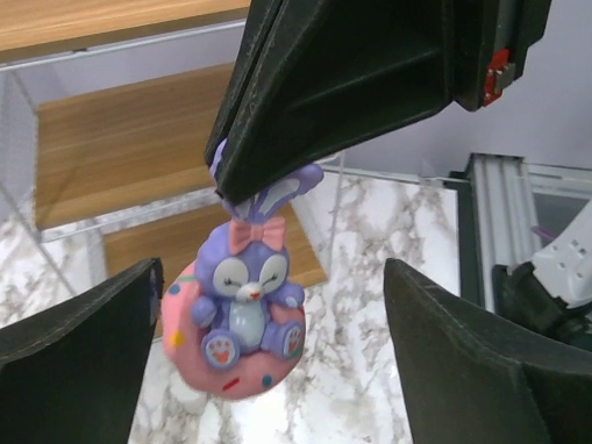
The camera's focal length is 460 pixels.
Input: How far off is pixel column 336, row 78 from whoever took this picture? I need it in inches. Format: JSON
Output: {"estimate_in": 5.2}
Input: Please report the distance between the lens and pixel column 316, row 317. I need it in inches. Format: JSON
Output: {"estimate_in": 24.5}
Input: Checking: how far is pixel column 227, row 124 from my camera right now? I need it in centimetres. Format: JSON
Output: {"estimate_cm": 14.3}
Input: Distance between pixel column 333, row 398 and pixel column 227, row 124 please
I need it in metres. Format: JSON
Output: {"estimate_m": 0.486}
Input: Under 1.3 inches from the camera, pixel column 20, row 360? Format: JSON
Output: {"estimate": false}
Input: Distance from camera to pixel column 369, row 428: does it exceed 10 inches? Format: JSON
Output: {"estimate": true}
